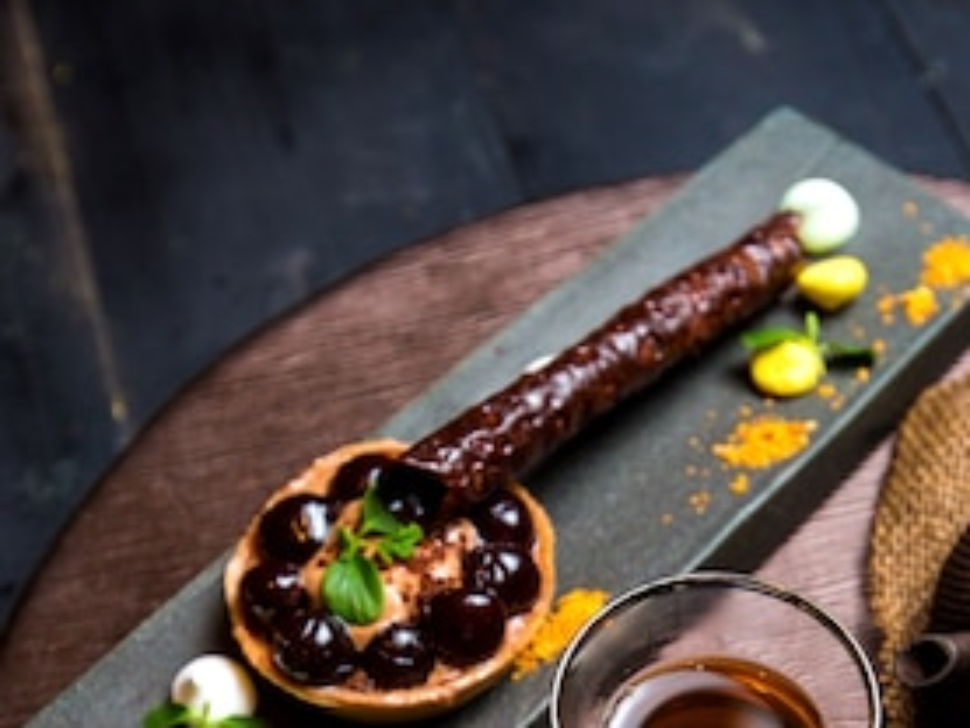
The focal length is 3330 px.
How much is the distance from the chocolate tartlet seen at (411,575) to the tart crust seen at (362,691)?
It's about 3.5 centimetres.
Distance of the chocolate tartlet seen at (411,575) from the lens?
Its depth is about 79.0 centimetres.
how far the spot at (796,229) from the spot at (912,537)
Around 9.0 centimetres.
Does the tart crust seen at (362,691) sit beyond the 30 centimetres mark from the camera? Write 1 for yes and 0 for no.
1
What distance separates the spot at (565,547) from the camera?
I'd say 81.7 centimetres.
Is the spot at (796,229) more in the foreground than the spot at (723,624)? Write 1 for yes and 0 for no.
0
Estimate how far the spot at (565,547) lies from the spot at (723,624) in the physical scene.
~8.2 centimetres
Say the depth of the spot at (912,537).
Depth: 83.4 centimetres.
